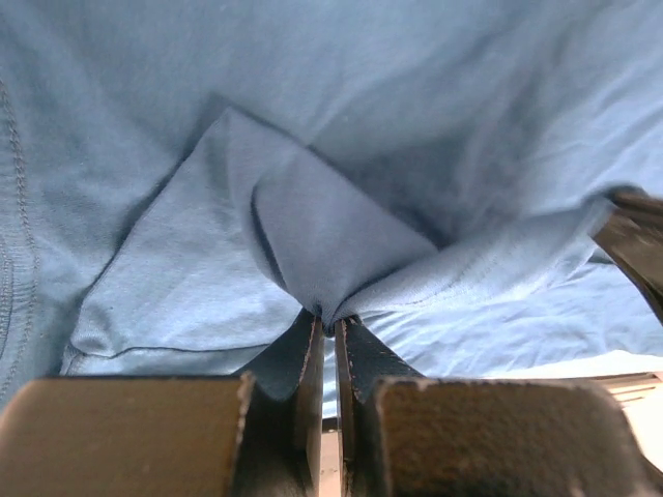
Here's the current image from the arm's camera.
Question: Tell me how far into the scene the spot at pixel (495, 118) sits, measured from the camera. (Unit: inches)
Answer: 6.5 inches from the camera.

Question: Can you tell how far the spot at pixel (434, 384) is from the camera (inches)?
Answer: The spot at pixel (434, 384) sits about 1.3 inches away.

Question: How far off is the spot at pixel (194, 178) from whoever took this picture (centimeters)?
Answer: Approximately 13.1 centimeters.

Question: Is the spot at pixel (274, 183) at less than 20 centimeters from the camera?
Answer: yes

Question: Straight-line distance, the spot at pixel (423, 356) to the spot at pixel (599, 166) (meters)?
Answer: roughly 0.146 meters

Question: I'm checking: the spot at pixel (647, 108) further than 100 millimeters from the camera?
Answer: yes

